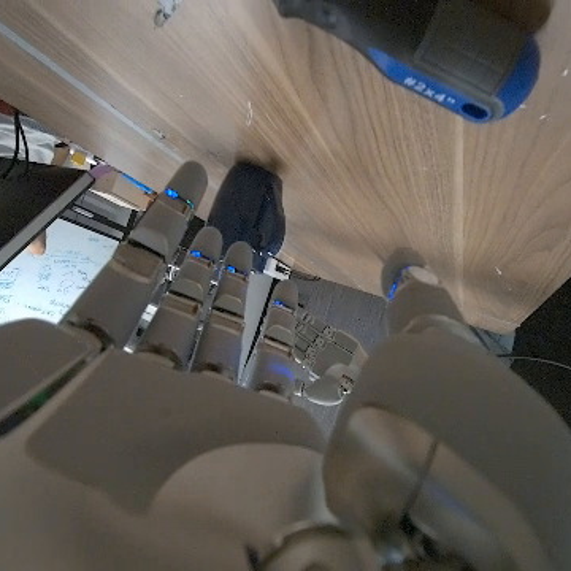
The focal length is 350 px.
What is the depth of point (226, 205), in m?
0.391
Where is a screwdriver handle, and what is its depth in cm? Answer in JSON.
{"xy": [444, 46], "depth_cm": 13.2}
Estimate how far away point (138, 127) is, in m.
0.421
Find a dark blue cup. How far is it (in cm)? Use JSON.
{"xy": [251, 200], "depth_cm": 38.7}
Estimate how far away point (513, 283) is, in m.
0.507
